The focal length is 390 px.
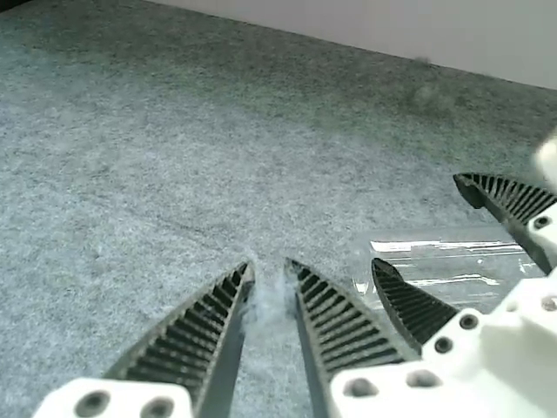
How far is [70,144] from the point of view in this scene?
0.973ft

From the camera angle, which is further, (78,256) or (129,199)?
(129,199)

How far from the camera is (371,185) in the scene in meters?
0.285

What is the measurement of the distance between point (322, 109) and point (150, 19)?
0.246m

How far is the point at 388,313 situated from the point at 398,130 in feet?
0.704

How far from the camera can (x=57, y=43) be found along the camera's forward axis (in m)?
0.398

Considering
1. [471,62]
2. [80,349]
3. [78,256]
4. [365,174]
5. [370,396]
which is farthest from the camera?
[471,62]

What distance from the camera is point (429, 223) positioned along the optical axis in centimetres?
26.3

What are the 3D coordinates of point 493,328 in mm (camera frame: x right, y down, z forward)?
(60, 33, 110)

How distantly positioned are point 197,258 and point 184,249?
0.035 ft

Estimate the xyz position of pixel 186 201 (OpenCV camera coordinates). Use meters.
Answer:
(-0.062, -0.006, 0.264)

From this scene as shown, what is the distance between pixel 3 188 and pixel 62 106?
97mm

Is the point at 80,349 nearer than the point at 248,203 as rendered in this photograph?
Yes

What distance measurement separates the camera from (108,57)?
0.385m

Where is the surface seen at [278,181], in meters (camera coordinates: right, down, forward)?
(0.000, -0.020, 0.282)

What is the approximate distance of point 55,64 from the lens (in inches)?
14.63

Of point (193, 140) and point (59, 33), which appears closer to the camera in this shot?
point (193, 140)

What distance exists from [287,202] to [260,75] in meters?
0.168

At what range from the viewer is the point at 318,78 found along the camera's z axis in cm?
38.0

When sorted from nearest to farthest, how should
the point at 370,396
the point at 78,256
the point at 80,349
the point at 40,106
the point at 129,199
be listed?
the point at 370,396, the point at 80,349, the point at 78,256, the point at 129,199, the point at 40,106

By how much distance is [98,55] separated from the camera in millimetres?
388

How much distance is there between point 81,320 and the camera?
0.205 meters

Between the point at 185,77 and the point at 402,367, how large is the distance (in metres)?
0.349
